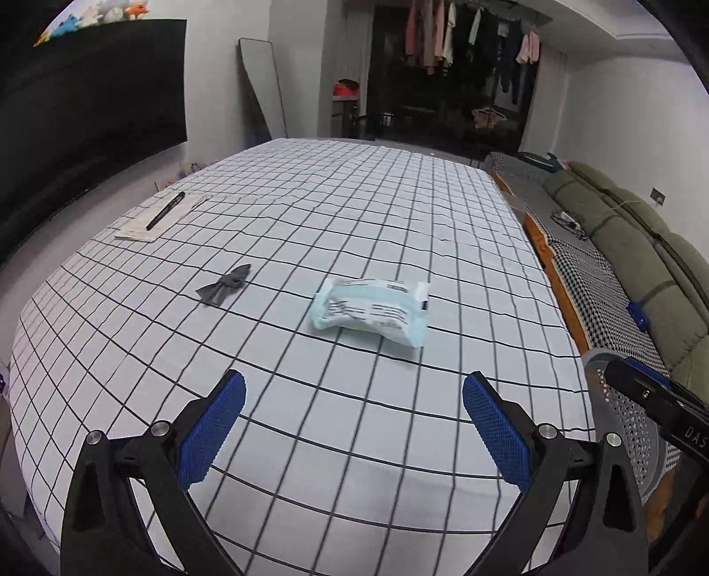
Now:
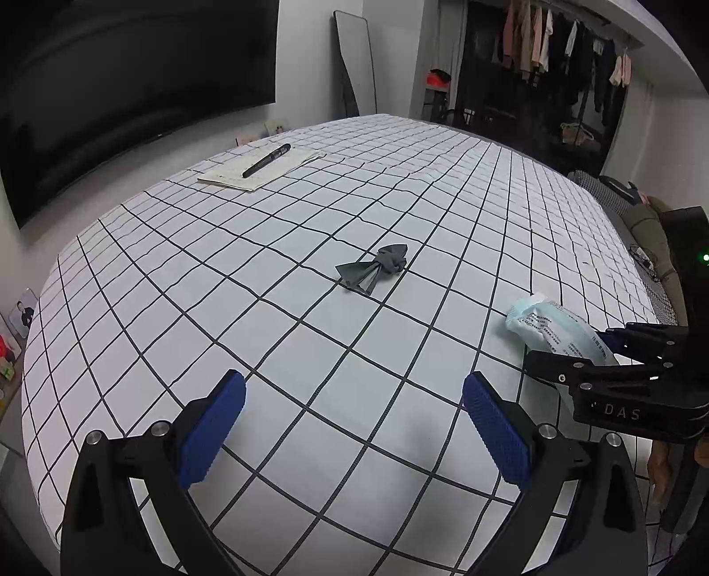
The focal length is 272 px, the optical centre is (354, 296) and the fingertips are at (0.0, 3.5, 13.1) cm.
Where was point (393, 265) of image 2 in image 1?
[233, 282]
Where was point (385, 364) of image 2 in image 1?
[224, 350]
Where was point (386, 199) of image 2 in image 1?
[249, 228]
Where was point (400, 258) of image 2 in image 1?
[237, 276]
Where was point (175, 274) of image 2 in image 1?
[104, 315]
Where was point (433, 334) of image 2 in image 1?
[260, 326]
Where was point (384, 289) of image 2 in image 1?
[230, 300]
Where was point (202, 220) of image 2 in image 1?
[119, 271]
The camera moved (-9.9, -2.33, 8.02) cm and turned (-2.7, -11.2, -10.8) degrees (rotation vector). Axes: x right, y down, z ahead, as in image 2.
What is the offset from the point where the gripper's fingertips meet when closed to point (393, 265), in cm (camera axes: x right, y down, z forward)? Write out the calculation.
Match in image 1: (233, 282)
Lens distortion: too large to triangulate
Depth: about 21.2 cm
Right of the camera = (x - centre x) * depth / focal length = (393 - 354) * 21.2 / 272 = 3.0 cm
Down from the camera = (y - centre y) * depth / focal length = (265 - 296) * 21.2 / 272 = -2.4 cm
From the fingertips = (right, down, depth) - fingertips = (3.0, -2.4, 21.2) - (0.0, 3.5, 13.1) = (3.0, -5.9, 8.1) cm
Would the fingertips close on that exact spot? no
